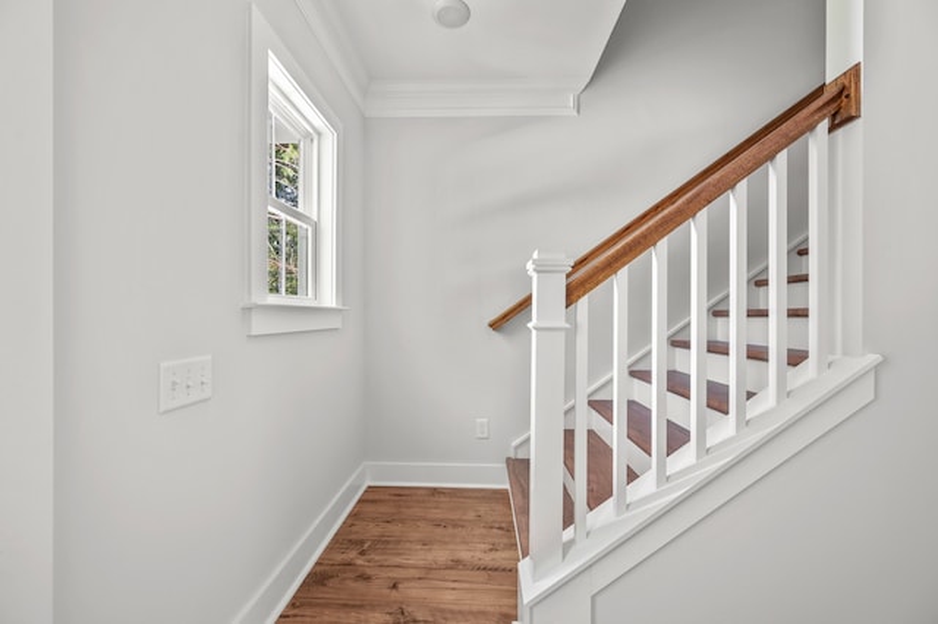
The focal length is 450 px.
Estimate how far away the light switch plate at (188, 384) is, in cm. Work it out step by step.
Opposite edges: (210, 355), (159, 412)
True size ≈ 18.1 cm
Apparent size = sqrt((210 - 159)^2 + (412 - 355)^2) = 76 px
Depth = focal length * true size / apparent size = 450 * 18.1 / 76 = 107.2 cm
